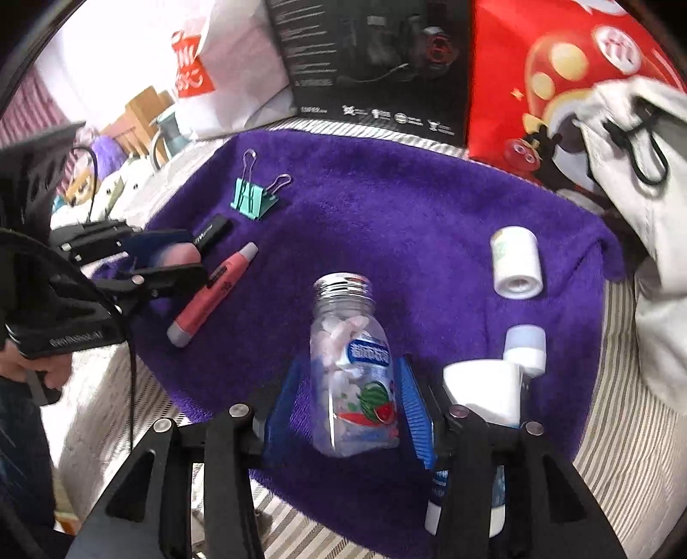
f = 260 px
- the point at [354, 210] camera range: 7 inches
- range to the point at [476, 417]: 3 inches
- less depth (the point at [155, 318] vs the point at [518, 382]): The point at [518, 382]
- the point at [130, 205] depth: 12 inches
